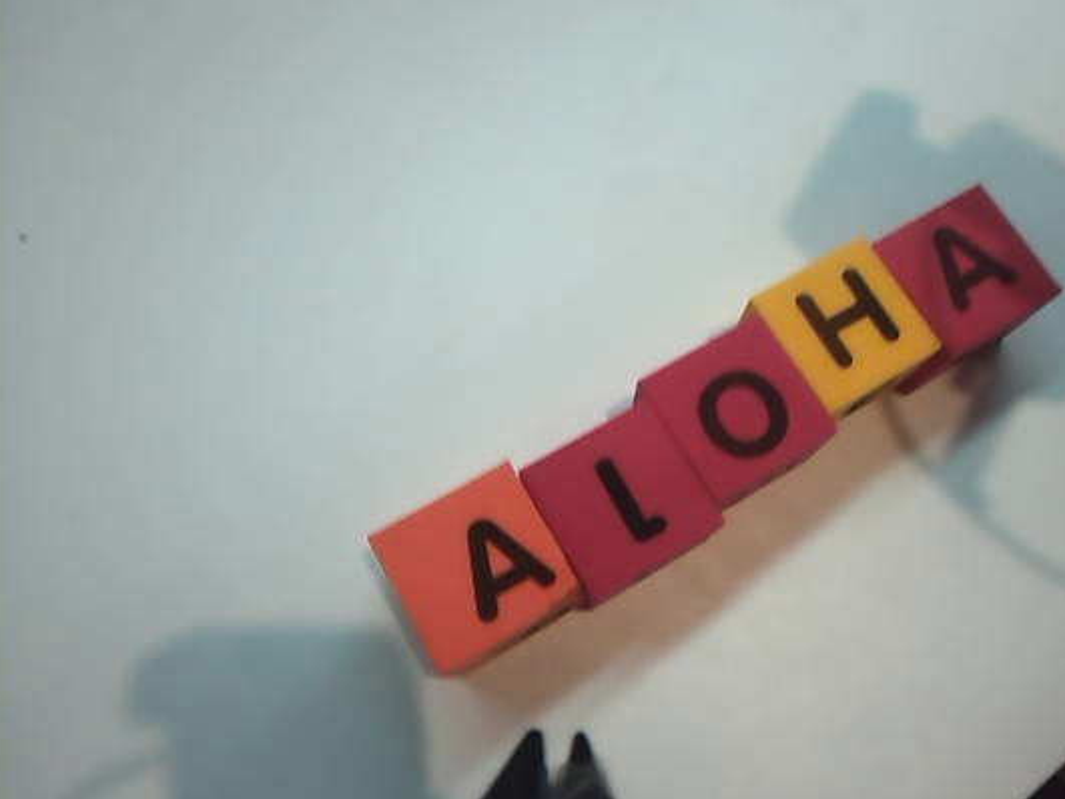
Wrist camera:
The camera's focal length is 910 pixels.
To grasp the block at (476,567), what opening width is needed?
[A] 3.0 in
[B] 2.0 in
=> B
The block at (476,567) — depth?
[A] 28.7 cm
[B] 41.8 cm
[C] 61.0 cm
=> A
